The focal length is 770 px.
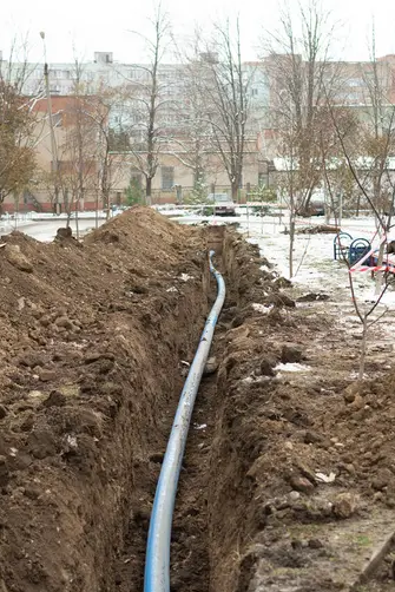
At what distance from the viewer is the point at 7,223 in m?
32.1

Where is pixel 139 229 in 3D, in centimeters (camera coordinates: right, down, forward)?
(-136, -156, 1821)

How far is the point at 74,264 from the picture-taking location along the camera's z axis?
1164cm

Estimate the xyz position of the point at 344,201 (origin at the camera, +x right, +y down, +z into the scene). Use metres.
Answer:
(6.26, -4.03, 32.96)

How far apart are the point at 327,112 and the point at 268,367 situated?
67.0 feet

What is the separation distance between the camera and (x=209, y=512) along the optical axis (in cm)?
605

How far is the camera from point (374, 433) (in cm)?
512

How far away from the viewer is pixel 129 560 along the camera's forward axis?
5.62 meters

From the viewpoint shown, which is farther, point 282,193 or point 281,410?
point 282,193

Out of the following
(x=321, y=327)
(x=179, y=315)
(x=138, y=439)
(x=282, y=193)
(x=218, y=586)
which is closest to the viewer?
(x=218, y=586)

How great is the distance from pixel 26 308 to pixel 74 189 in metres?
12.1

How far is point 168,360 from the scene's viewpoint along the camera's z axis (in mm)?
9849

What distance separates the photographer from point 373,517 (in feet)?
13.7

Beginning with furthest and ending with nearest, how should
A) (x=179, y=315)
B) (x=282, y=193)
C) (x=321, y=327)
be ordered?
(x=282, y=193) → (x=179, y=315) → (x=321, y=327)

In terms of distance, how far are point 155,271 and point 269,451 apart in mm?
9460

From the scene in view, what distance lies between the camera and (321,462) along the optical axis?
485 cm

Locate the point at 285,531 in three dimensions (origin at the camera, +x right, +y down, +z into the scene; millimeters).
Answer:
(467, 1243, 4077)

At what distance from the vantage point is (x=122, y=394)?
6.75 metres

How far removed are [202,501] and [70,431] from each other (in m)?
1.58

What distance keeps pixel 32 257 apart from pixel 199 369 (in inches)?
125

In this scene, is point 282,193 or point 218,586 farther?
point 282,193

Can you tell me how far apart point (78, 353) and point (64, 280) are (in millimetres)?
3211

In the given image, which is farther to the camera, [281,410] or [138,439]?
[138,439]
